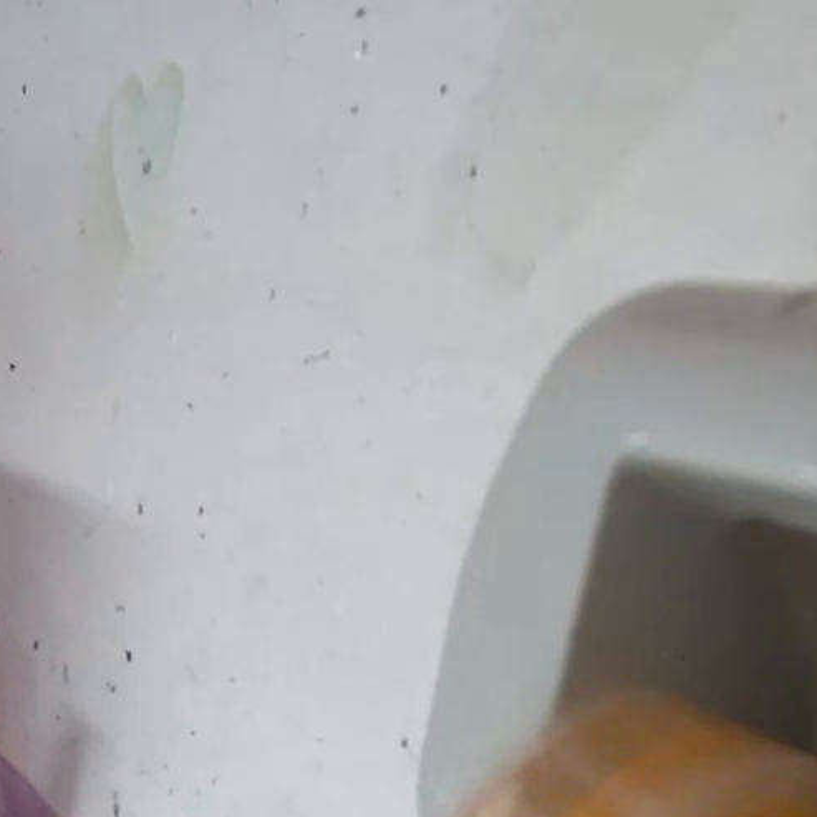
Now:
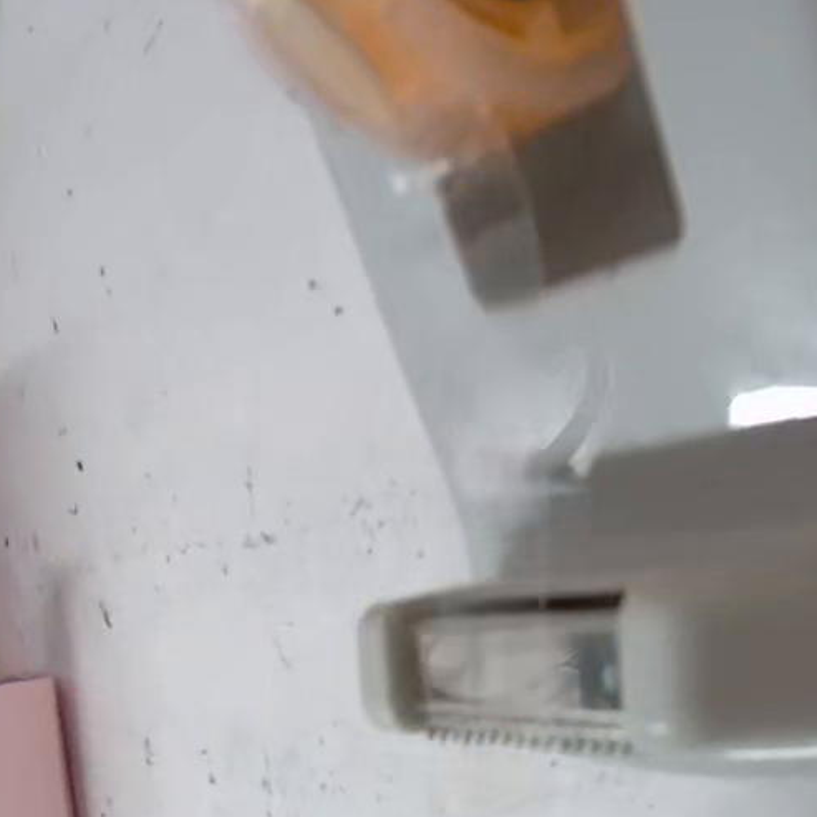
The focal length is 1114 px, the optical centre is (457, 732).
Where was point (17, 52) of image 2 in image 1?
[174, 216]
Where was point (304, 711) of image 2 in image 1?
out of view
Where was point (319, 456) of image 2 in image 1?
out of view
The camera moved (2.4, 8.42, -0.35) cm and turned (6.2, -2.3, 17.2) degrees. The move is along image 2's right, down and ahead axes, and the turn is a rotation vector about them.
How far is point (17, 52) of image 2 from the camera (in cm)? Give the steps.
In image 1: (174, 216)
Lens distortion: small, but non-square pixels can throw off triangulation
Estimated depth ≈ 23.9 cm
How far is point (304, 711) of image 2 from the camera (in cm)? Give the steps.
In image 1: out of view, so can't triangulate
Estimated depth ≈ 18.7 cm
